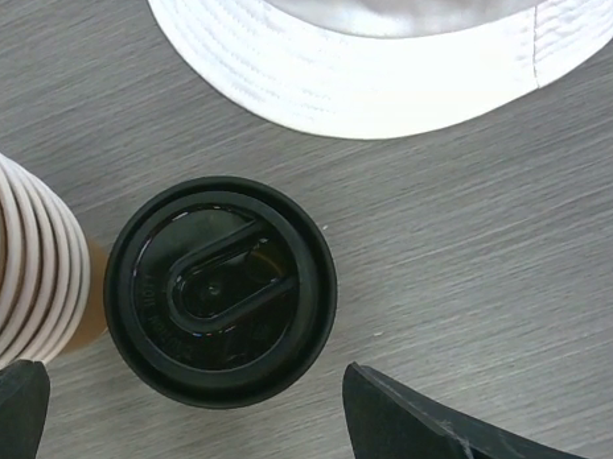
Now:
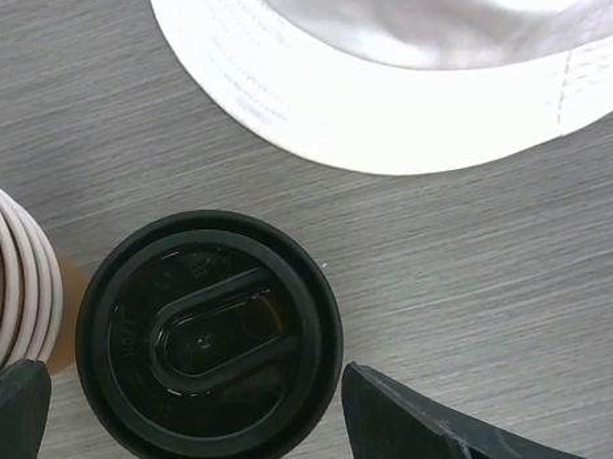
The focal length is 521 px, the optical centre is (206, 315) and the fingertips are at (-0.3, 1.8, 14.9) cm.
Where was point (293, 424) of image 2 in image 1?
[298, 352]
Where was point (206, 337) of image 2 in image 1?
[216, 285]
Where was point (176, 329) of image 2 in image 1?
[189, 279]
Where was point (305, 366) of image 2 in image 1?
[304, 303]
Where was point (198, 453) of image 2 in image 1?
[214, 383]
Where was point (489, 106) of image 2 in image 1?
[466, 66]
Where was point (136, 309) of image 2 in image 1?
[154, 265]
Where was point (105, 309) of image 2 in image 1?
[127, 268]
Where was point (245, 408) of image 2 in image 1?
[252, 343]
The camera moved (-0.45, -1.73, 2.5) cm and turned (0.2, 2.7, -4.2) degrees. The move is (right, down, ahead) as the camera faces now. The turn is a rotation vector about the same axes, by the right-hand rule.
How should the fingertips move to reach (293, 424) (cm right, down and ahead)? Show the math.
In image 1: (298, 352)
Lens distortion: small
Corrected for the turn = (298, 352) rotated by (-0.2, -2.7, 4.2) degrees = (270, 359)
Disparity in y = 359 - 424 = -65 px
Pixels from centre = 359 - 315 = 44 px
Depth = (focal length * move down - pixels from centre * move ahead) / disparity = (521 * (-1.73) - 44 * 2.5) / (-65) = (-901.33 - 110) / (-65) = -1011.33 / (-65) = 15.6 cm
Right of the camera = (x - centre x) * depth / focal length = (293 - 206) * 15.6 / 521 = 2.6 cm
Down from the camera = (y - centre y) * depth / focal length = (424 - 315) * 15.6 / 521 = 3.3 cm
From the fingertips = (right, down, depth) - fingertips = (2.6, 3.3, 15.6) - (-0.3, 1.8, 14.9) = (2.9, 1.5, 0.7) cm
Between the fingers? maybe
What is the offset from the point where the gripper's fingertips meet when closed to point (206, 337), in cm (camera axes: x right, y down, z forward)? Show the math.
In image 1: (216, 285)
Lens distortion: small
Corrected for the turn = (216, 285) rotated by (-0.2, -2.7, 4.2) degrees = (194, 287)
Disparity in y = 287 - 337 = -50 px
Pixels from centre = 287 - 315 = -28 px
Depth = (focal length * move down - pixels from centre * move ahead) / disparity = (521 * (-1.73) - (-28) * 2.5) / (-50) = (-901.33 - (-70)) / (-50) = -831.33 / (-50) = 16.6 cm
Right of the camera = (x - centre x) * depth / focal length = (206 - 206) * 16.6 / 521 = 0.0 cm
Down from the camera = (y - centre y) * depth / focal length = (337 - 315) * 16.6 / 521 = 0.7 cm
From the fingertips = (right, down, depth) - fingertips = (0.0, 0.7, 16.6) - (-0.3, 1.8, 14.9) = (0.3, -1.1, 1.7) cm
Between the fingers? no
